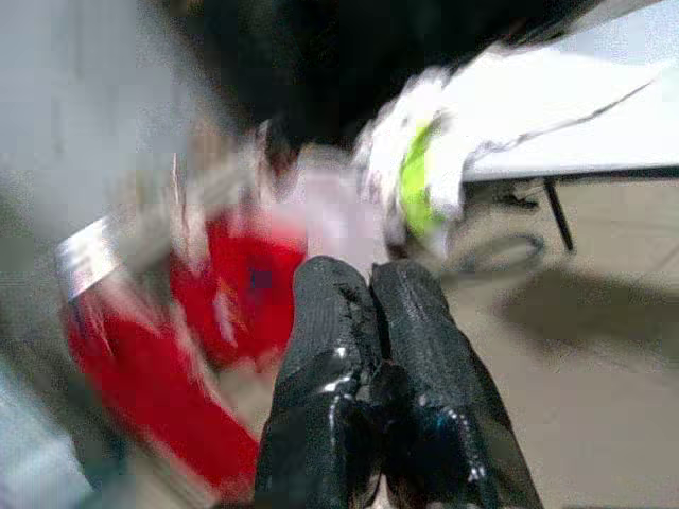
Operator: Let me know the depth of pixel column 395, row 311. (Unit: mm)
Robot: roughly 71 mm
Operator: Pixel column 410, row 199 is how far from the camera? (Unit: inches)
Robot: roughly 28.9 in
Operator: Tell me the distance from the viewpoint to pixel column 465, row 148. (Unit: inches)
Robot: roughly 26.7 in
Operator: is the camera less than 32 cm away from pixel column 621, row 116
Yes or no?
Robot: no
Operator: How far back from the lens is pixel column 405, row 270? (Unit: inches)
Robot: roughly 3.2 in
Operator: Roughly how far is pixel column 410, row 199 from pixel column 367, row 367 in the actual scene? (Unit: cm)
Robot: roughly 68.9 cm
